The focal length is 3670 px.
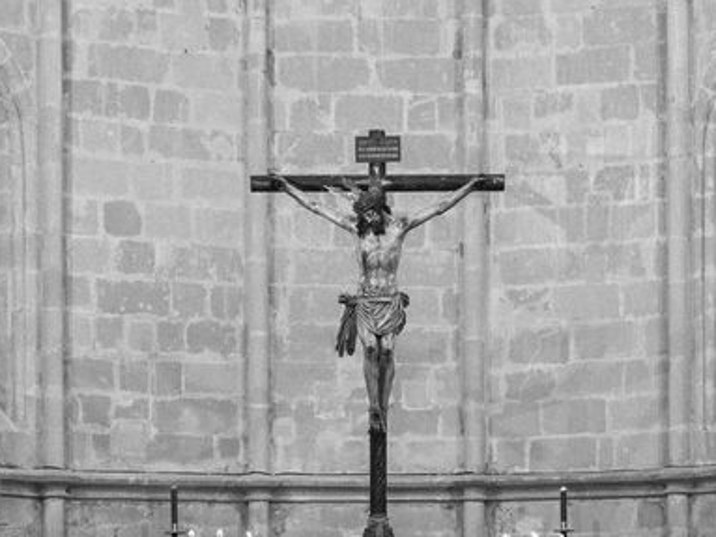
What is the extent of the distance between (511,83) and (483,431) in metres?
3.20

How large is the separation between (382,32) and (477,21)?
881 millimetres

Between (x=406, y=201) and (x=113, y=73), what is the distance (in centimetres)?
289

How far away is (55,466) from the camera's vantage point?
32.3m

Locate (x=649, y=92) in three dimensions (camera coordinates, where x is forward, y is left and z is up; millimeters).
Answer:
(33148, -2634, 1587)

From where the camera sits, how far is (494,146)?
33435 mm

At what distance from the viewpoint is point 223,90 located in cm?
3342

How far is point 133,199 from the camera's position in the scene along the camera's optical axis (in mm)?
33015

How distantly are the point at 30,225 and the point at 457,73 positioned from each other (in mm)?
4186

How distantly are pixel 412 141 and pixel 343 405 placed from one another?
2.48 metres

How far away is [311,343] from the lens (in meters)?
33.3

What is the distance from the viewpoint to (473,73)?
33.5 meters

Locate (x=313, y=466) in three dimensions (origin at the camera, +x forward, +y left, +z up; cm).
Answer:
(3303, 40, -178)

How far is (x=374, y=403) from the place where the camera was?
26028mm

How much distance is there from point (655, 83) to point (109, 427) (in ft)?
19.1

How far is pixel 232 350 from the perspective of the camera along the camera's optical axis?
33.2 metres

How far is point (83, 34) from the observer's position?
33023 millimetres

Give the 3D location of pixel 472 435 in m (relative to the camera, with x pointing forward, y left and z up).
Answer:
(32.99, -1.03, -1.50)
